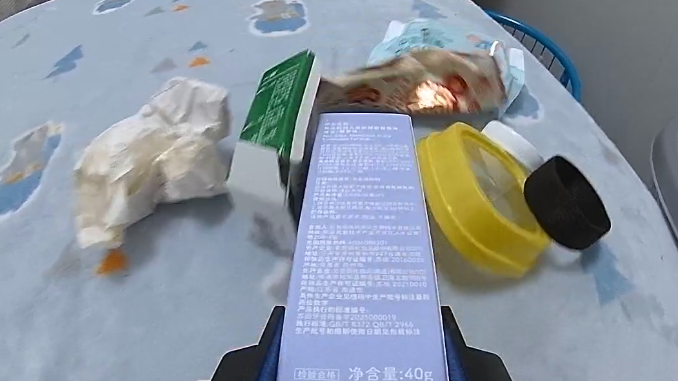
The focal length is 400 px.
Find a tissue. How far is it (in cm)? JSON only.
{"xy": [156, 157], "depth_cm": 15.5}
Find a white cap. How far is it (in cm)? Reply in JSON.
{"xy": [525, 145], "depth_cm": 19.4}
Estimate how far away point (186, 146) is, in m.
0.157
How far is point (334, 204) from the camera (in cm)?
13.4
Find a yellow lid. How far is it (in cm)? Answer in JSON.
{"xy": [471, 177], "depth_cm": 14.8}
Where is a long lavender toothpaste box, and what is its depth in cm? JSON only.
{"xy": [364, 372], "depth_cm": 9.4}
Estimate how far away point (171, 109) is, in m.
0.165
